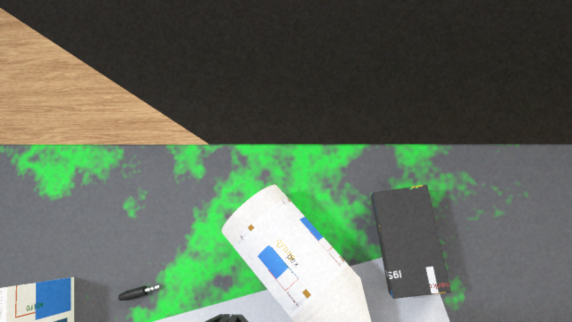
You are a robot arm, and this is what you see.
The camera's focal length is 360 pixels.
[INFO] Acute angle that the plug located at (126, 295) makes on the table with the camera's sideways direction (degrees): 15
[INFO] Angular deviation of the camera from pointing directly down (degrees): 15
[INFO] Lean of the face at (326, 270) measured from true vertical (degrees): 55
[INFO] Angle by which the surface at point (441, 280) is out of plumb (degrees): 89
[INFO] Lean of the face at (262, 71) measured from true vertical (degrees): 0
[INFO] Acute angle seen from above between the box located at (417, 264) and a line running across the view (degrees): 82
